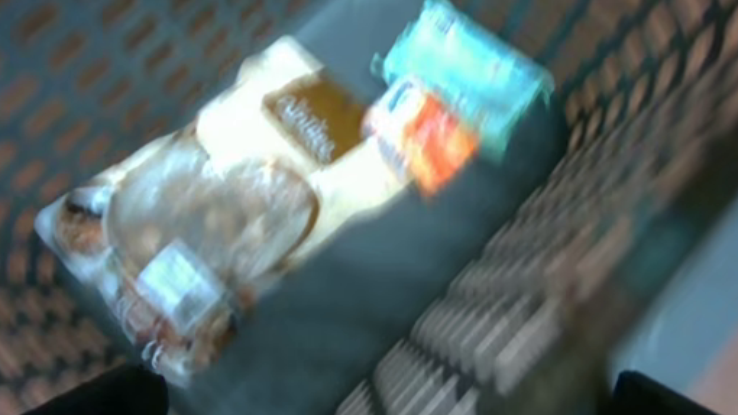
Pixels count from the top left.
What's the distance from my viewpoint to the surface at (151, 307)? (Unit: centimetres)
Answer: 29.9
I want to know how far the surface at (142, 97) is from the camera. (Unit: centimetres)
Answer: 30.0
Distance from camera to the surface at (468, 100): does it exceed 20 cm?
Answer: Yes.
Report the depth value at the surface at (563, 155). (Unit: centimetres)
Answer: 34.4
